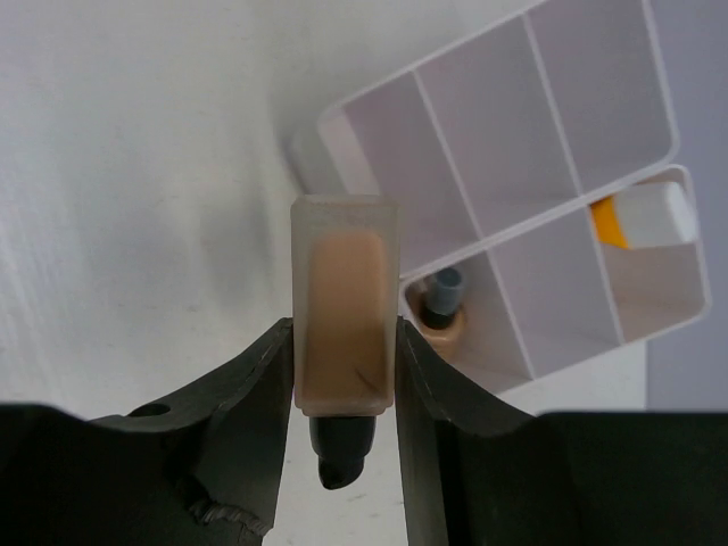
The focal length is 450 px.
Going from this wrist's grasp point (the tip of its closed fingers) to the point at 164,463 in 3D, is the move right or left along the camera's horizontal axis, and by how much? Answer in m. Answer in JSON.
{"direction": "left", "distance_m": 0.017}

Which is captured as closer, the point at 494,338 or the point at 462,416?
the point at 462,416

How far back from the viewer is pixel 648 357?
456 mm

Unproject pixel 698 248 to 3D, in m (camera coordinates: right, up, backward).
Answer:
(0.182, 0.017, -0.240)

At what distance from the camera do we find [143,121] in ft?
0.800

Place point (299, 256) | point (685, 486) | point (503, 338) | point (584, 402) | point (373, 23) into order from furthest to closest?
point (584, 402) > point (373, 23) > point (503, 338) > point (299, 256) > point (685, 486)

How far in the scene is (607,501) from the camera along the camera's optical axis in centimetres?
3.0

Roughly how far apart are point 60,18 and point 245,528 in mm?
261

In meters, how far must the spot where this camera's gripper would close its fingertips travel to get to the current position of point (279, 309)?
0.149

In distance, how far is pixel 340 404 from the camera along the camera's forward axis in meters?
0.143

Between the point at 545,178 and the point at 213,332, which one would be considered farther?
the point at 213,332

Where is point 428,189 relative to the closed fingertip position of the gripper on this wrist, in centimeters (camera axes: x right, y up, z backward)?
(4.2, 6.7, -9.8)

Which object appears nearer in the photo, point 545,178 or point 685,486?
point 685,486

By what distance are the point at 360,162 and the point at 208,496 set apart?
255mm

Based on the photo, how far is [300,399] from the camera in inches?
5.62

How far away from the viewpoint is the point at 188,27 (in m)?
0.246

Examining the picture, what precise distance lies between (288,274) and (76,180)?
0.127 m

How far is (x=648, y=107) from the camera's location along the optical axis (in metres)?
0.221

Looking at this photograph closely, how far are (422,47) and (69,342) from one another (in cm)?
28.8

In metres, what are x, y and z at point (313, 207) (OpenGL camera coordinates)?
(-0.016, 0.022, -0.138)

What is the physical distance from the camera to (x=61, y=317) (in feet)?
0.790

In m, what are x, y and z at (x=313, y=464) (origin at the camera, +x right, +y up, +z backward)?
(-0.036, -0.131, -0.315)

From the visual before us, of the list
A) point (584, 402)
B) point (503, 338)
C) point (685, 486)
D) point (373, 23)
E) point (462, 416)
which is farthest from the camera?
point (584, 402)

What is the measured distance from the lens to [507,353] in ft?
0.874

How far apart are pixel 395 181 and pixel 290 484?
0.716 feet

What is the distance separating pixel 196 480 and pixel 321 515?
30.1cm

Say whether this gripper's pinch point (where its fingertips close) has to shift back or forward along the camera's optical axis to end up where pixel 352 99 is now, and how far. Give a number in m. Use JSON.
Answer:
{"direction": "forward", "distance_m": 0.061}
